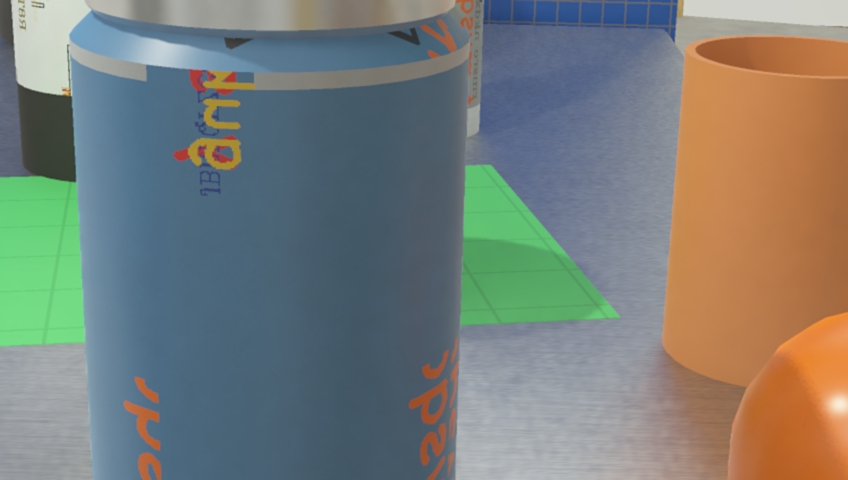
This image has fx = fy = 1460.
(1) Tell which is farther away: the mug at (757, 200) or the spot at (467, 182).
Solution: The spot at (467, 182).
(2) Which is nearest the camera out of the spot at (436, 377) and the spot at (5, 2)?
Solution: The spot at (436, 377).
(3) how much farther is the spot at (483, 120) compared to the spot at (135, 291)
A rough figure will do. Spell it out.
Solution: Fifty-one centimetres.
